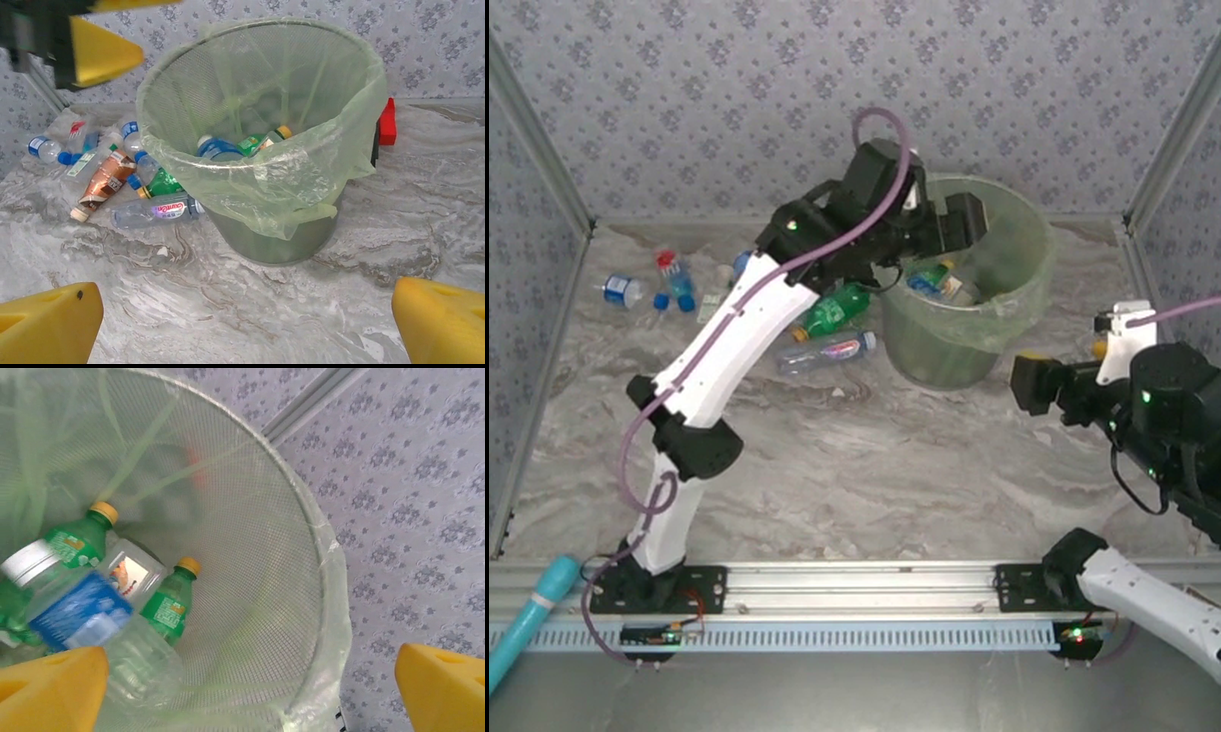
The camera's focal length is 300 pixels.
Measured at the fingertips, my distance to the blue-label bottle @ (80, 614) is 17.7 cm.
